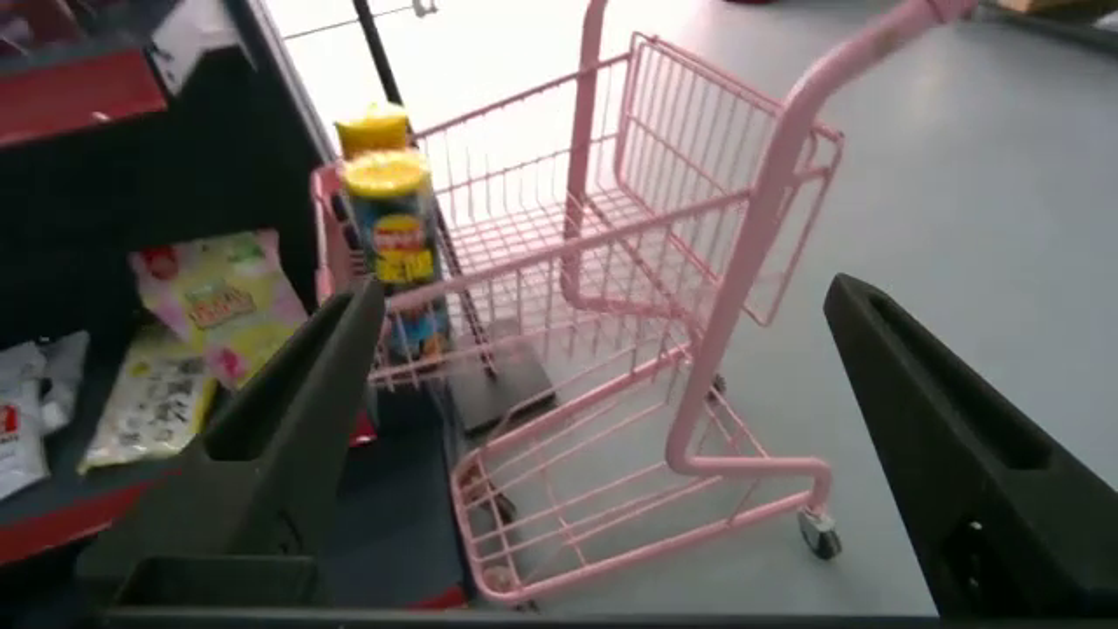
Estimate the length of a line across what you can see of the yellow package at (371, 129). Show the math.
Physical size ≈ 6.7 cm
Edges: (337, 136), (409, 122)
Apparent size = √((409 - 337)² + (136 - 122)²) = 73 px
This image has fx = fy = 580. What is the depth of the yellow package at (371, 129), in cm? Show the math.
Distance = focal length × physical size / apparent size = 580 × 6.7 / 73 = 53.2 cm
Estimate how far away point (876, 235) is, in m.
1.594
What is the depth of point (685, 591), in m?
0.970
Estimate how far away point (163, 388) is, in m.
0.716
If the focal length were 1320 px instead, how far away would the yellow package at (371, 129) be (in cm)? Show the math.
Distance = focal length × physical size / apparent size = 1320 × 6.7 / 73 = 121.2 cm
